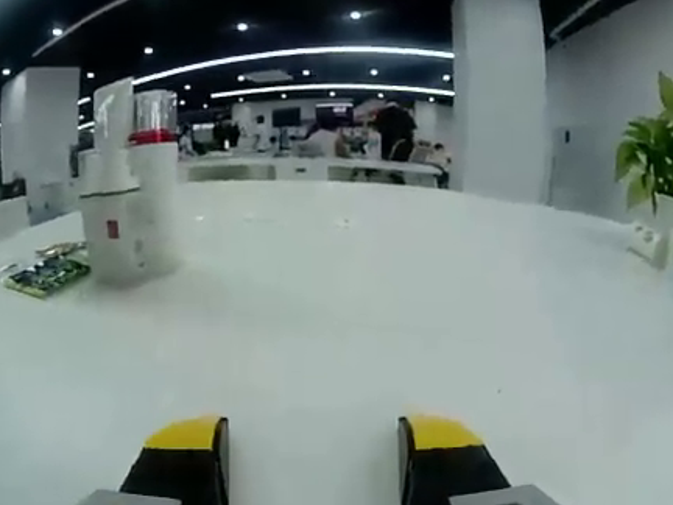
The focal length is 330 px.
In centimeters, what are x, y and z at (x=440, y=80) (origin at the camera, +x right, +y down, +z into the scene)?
(174.4, -286.1, 474.9)

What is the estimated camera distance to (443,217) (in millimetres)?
619

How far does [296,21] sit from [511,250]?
422.0 centimetres

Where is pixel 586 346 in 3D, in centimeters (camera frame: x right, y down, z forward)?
(20.0, 6.8, 19.8)

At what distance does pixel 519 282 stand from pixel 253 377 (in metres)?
0.291

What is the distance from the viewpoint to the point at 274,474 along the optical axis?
0.109m

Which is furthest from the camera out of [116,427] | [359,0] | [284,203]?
[359,0]

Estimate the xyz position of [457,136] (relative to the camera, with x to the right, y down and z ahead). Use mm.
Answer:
(1048, -1010, 2597)

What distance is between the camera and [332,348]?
20.1cm

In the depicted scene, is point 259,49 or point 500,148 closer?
point 500,148

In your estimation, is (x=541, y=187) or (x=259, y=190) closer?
(x=259, y=190)

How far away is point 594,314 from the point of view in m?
0.249

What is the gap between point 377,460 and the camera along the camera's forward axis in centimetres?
11.9

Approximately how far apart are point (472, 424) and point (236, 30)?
15.926 ft

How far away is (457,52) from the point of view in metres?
2.417

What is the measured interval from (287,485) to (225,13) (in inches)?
174.94

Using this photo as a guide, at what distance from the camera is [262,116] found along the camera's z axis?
5433mm

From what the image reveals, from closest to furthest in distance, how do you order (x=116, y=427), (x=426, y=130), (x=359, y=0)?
(x=116, y=427), (x=359, y=0), (x=426, y=130)

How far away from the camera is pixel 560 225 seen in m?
0.685

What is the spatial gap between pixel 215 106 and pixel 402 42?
11.331 feet

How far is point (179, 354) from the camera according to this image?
0.182m

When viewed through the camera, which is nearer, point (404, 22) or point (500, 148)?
point (500, 148)

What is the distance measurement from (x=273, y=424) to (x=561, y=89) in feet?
12.546
